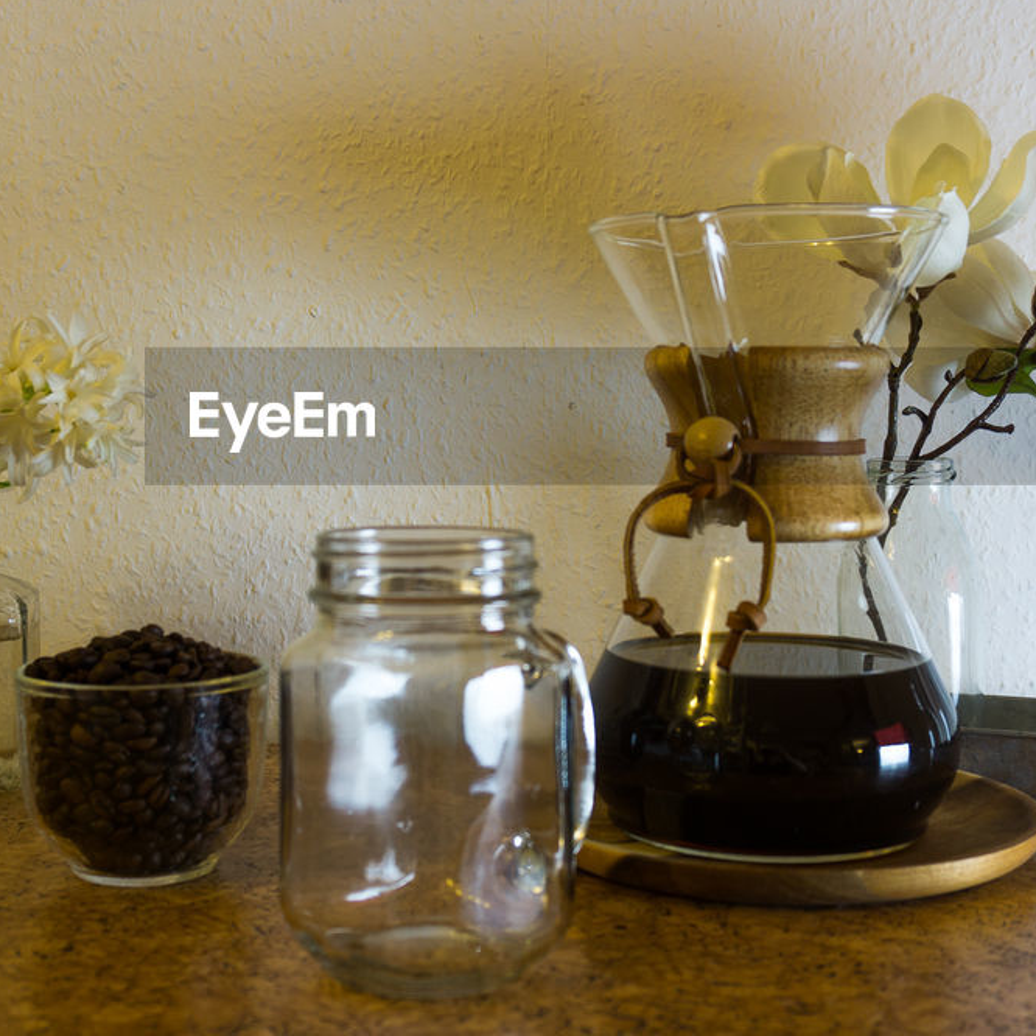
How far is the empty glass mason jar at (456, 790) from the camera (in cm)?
57.4
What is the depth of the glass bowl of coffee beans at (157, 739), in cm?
65.6
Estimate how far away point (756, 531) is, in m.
0.655
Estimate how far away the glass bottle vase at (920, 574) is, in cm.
83.6
